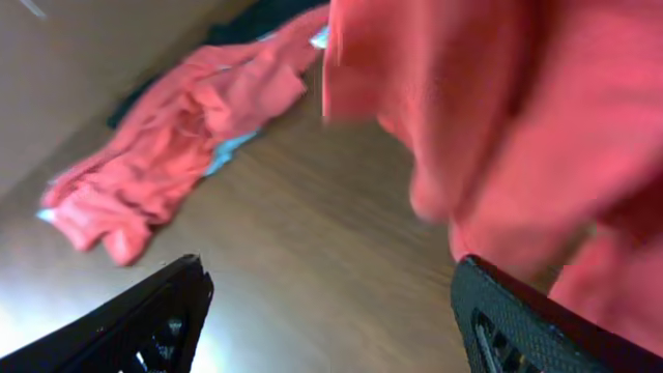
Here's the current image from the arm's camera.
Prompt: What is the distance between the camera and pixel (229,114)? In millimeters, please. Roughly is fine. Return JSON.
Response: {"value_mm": 374}

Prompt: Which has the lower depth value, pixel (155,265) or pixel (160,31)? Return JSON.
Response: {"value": "pixel (155,265)"}

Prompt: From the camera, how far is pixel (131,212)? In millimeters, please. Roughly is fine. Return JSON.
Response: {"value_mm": 386}

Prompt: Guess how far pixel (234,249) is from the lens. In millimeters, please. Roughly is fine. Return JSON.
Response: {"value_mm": 336}

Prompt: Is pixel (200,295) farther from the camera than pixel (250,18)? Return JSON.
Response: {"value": false}

